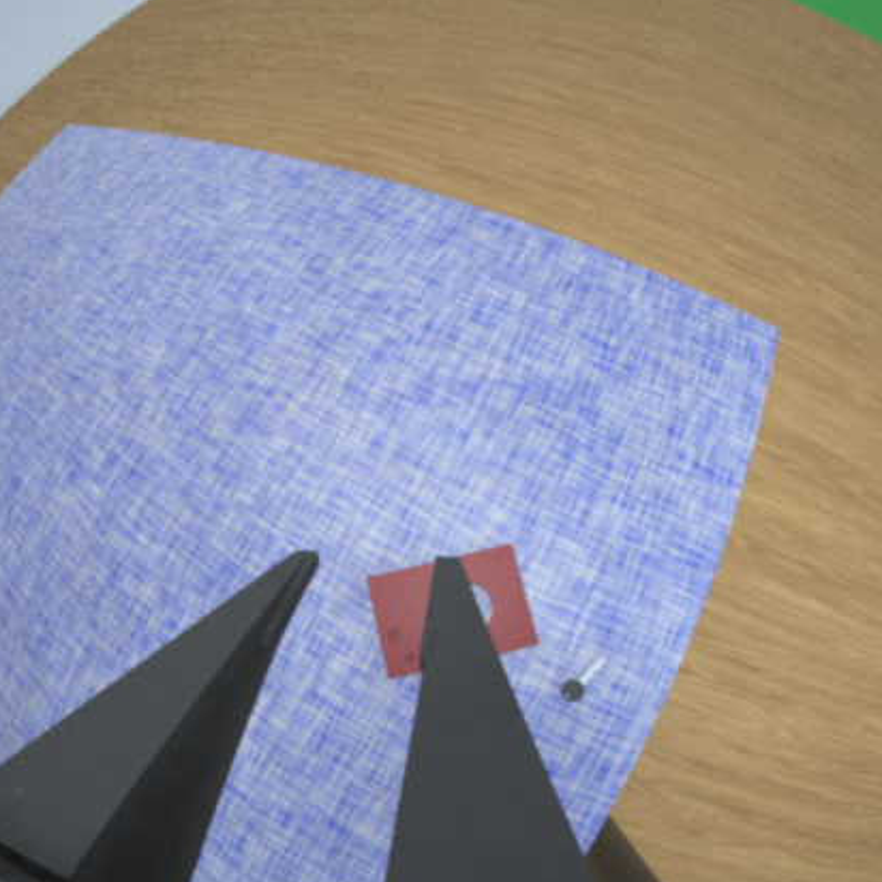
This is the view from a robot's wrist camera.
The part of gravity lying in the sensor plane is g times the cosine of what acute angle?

68°

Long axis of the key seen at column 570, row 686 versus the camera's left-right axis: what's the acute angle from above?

50°

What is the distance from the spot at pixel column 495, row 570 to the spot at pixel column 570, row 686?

0.11 m

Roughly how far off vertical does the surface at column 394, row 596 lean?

90°

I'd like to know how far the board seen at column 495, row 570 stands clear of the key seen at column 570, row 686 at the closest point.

0.04 m

